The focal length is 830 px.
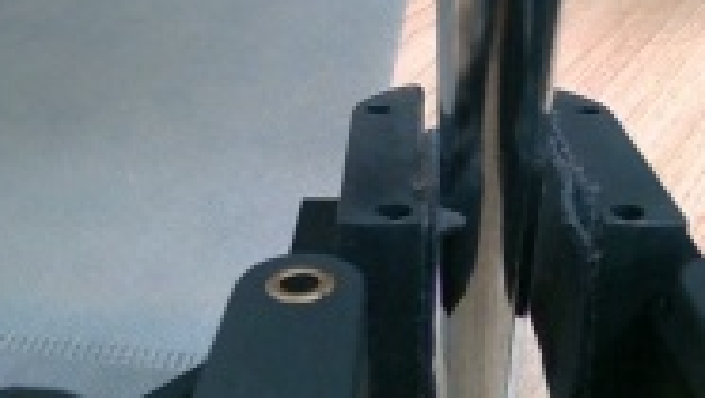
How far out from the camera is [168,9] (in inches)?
9.40

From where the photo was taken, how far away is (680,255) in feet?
0.250

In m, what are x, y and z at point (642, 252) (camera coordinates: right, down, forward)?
(0.027, 0.005, 0.076)

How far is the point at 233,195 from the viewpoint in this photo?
19.1 cm

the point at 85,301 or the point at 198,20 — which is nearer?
the point at 85,301

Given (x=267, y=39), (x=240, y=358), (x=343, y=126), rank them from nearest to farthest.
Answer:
1. (x=240, y=358)
2. (x=343, y=126)
3. (x=267, y=39)

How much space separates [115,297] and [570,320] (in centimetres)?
11.6

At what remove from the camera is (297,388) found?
6.1 cm

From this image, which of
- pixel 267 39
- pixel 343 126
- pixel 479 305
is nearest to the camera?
pixel 479 305

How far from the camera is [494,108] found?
75 mm

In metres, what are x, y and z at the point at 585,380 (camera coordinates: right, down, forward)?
(0.023, 0.018, 0.081)

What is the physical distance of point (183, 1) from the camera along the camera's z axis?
0.240m

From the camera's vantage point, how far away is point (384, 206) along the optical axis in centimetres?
8.1

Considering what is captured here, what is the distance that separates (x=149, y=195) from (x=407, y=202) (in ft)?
0.400

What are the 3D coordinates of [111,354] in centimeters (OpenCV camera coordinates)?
(-4.6, 3.0, 16.6)

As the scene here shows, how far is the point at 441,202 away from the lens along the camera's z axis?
8.6 cm

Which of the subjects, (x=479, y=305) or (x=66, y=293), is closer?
(x=479, y=305)

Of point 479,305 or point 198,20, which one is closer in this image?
point 479,305

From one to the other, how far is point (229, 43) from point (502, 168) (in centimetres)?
16.0

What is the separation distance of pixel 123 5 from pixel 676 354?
0.206 meters

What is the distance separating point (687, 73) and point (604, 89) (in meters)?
0.024

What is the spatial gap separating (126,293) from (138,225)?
0.018 m

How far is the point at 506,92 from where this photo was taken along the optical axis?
0.241 ft
